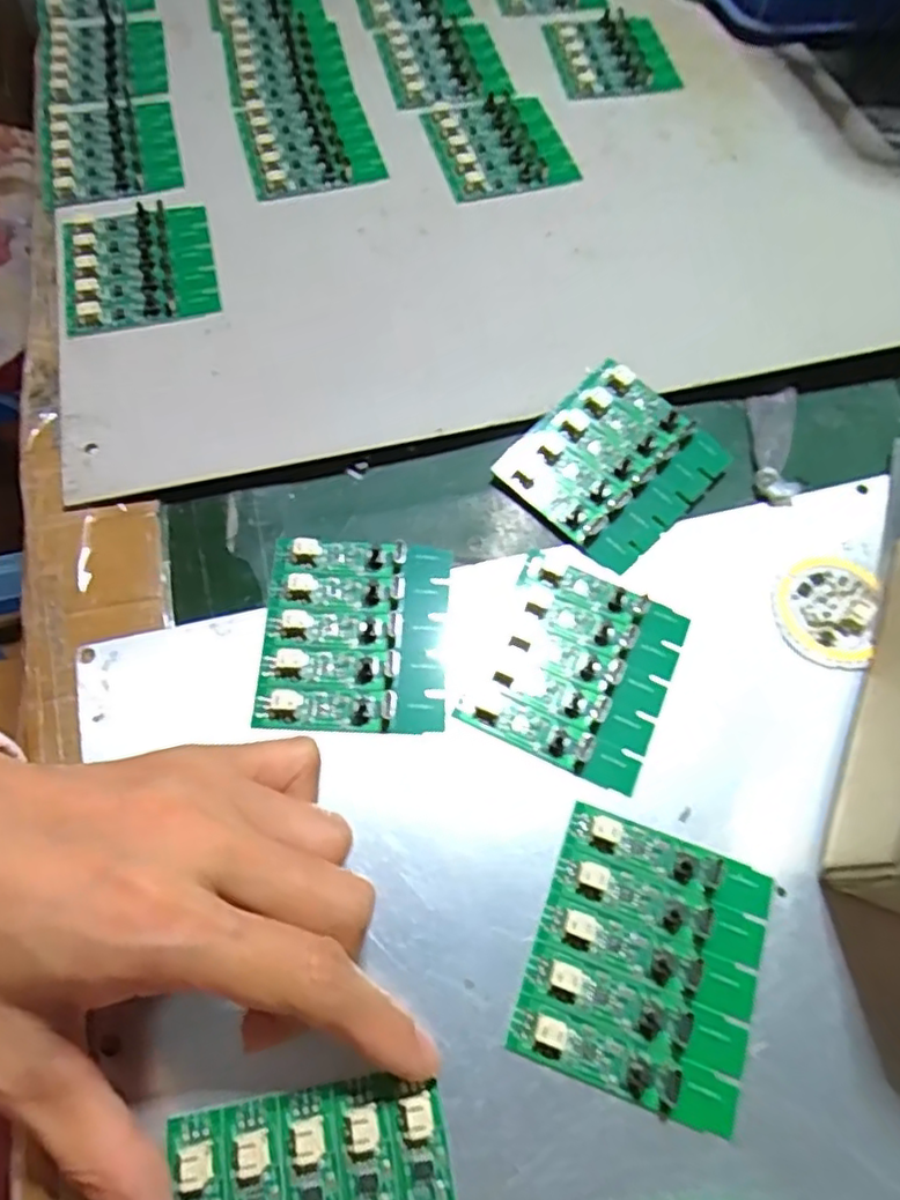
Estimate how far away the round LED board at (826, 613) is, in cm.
25.9
